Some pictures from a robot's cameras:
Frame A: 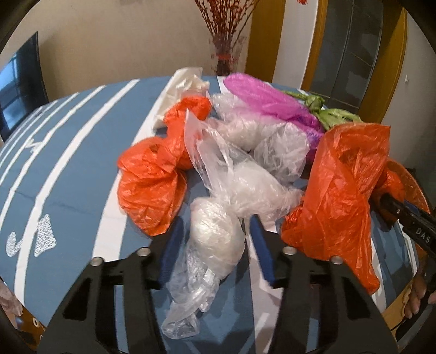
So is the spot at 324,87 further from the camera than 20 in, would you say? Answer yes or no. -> yes
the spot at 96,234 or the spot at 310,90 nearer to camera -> spot at 96,234
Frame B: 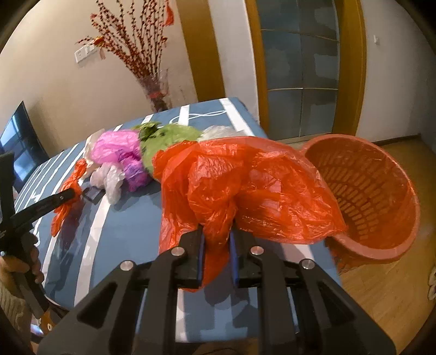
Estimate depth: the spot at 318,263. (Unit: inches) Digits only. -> 5.0
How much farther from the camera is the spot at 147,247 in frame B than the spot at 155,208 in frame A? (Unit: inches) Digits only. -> 1.9
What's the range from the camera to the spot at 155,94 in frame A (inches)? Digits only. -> 12.5
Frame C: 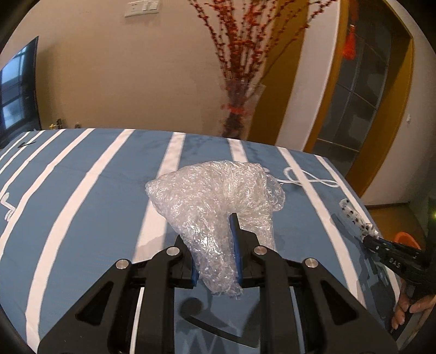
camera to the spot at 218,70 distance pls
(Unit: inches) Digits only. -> 25.0
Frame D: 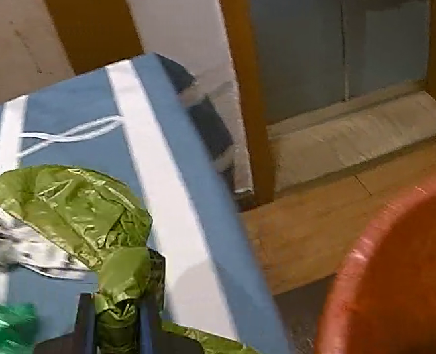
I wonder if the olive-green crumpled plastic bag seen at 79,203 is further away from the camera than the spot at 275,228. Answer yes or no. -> no
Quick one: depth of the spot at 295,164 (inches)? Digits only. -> 55.8
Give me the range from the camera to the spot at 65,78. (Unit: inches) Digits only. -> 34.0
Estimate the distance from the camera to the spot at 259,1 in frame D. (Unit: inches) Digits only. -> 47.8
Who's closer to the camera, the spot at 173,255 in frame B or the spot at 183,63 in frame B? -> spot at 173,255 in frame B
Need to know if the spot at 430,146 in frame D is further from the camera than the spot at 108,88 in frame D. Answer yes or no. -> yes
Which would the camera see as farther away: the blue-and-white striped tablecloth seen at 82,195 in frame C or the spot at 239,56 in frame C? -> spot at 239,56 in frame C
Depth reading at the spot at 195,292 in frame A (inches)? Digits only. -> 3.3
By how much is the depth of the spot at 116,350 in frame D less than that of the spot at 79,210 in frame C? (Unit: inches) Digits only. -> 2.5
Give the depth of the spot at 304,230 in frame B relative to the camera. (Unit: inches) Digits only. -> 4.0
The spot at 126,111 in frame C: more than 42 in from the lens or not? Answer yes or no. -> no
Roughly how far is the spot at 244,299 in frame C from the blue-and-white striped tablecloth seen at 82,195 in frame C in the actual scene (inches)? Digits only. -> 9.8
